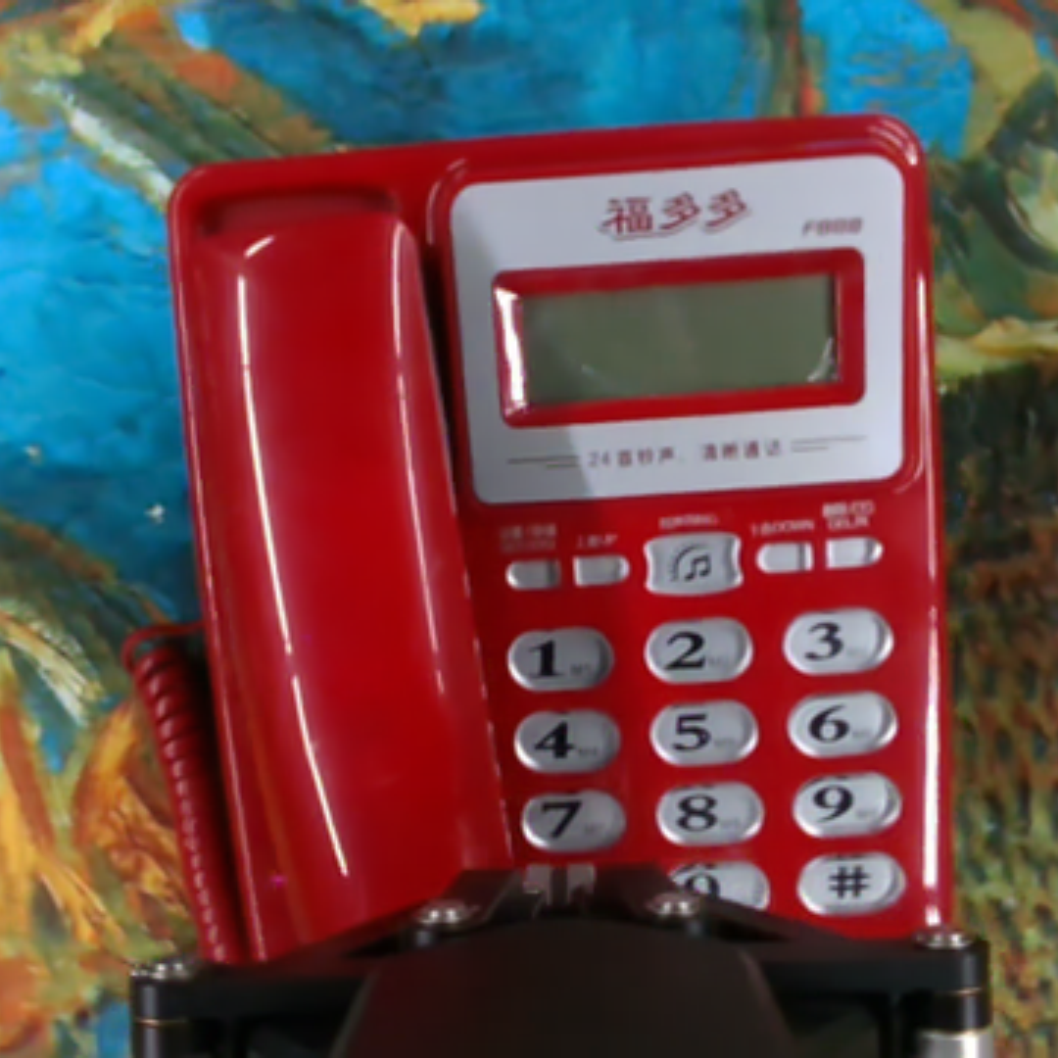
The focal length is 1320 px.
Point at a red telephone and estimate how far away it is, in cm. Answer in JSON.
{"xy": [553, 348], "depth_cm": 27.8}
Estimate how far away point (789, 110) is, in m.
0.335
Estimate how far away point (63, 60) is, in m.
0.341
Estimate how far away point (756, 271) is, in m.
0.273
